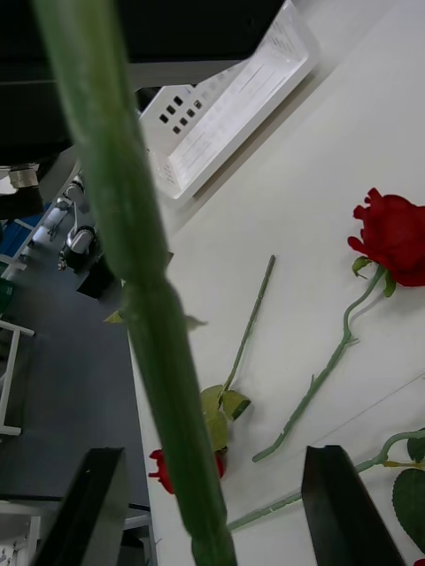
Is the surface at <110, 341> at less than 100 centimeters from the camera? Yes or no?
No.
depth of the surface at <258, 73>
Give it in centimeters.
Around 70.7 centimeters.
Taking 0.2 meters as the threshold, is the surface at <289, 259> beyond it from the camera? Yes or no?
Yes.
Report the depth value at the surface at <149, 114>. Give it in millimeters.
About 791 millimeters from the camera.
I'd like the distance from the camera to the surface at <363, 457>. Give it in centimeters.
Maybe 29.8 centimeters.
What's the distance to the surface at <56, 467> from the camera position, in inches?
Estimated at 82.9 inches.
